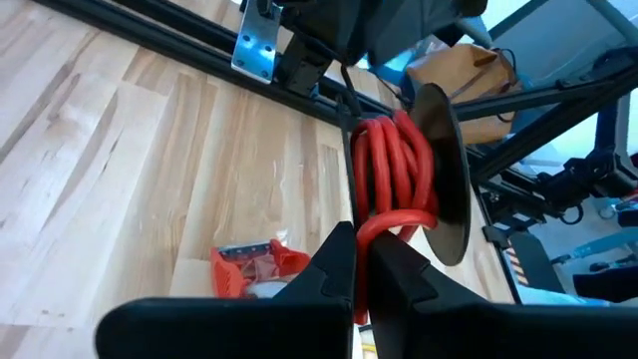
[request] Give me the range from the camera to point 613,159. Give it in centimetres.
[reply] 57.6
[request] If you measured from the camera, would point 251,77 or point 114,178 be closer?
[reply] point 114,178
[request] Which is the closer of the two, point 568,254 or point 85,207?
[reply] point 85,207
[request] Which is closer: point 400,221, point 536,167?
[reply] point 400,221
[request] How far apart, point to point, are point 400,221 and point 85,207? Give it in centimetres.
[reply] 24.1
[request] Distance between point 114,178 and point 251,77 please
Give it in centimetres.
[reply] 19.2
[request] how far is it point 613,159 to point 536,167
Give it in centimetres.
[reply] 16.2
